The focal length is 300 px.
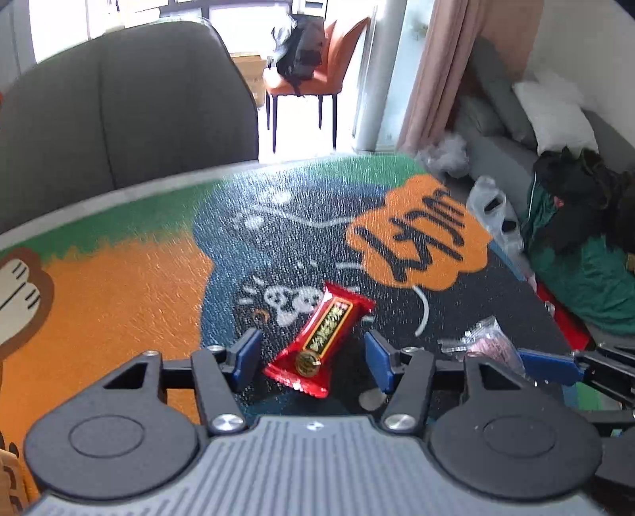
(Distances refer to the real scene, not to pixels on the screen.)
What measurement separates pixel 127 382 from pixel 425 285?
0.633ft

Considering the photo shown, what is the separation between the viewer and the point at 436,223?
254 mm

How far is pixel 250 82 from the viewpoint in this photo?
1916mm

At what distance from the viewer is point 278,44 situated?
1.29 m

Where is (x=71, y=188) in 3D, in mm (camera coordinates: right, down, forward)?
(-383, -122, 336)

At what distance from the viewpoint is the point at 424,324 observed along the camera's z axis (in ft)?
0.61

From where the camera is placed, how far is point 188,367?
9.2 centimetres

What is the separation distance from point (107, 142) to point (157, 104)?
10.5cm

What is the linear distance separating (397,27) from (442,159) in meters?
0.79

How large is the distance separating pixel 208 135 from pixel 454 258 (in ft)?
1.12

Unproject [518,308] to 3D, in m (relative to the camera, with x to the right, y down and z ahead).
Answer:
(0.168, 0.035, 0.201)

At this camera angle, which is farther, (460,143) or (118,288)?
(460,143)

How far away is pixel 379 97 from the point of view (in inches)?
56.97

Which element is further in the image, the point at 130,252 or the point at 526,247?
the point at 526,247

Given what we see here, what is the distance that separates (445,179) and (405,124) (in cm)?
40.2

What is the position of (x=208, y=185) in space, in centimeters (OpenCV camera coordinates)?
(-10.0, -7.6, 25.8)

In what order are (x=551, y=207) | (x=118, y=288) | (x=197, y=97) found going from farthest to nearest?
(x=551, y=207) > (x=197, y=97) > (x=118, y=288)

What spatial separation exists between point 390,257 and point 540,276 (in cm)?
141.5

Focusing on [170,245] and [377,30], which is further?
[377,30]

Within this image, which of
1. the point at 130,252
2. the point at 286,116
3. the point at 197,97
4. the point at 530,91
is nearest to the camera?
the point at 130,252

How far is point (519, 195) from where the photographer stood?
3.918ft

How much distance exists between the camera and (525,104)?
1172 mm

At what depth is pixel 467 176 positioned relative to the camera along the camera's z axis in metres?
1.50
